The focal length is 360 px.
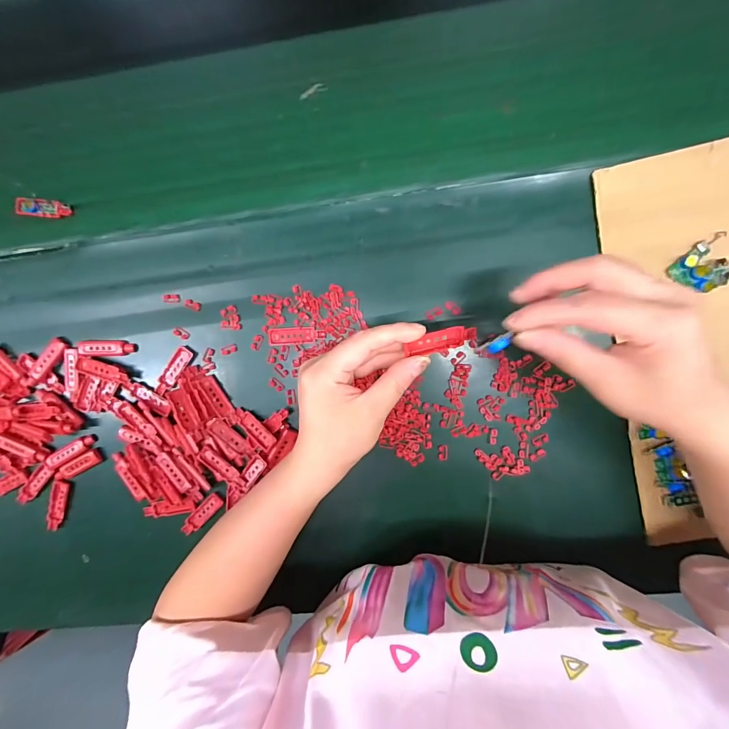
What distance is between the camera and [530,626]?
21.6 cm

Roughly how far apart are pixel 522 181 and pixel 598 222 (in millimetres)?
77

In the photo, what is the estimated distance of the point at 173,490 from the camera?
0.36m

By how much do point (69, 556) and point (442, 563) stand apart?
0.40 meters

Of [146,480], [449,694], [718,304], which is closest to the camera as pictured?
[449,694]

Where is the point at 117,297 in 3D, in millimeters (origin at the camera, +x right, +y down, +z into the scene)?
(-241, -66, 353)

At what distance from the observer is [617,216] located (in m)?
0.32

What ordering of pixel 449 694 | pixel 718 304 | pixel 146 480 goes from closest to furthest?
pixel 449 694, pixel 718 304, pixel 146 480

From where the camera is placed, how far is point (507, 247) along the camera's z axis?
0.33 metres

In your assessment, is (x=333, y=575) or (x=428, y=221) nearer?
(x=428, y=221)

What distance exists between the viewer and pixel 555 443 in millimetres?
344

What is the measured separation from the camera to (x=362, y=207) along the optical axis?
1.120 ft

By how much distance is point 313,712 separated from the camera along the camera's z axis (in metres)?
0.20

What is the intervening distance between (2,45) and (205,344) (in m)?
1.28

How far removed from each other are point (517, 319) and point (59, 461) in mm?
456

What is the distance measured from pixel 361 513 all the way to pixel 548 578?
0.604 feet

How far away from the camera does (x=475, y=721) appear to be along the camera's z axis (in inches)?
6.92

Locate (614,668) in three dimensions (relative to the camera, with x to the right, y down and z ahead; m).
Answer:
(0.132, 0.161, 0.191)

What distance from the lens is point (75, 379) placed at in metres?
0.36

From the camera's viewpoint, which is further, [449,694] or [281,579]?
[281,579]

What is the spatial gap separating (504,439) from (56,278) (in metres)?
0.46

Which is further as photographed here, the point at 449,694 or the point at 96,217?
the point at 96,217

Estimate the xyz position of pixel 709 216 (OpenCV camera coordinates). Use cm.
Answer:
(29.9, -12.8, 31.4)
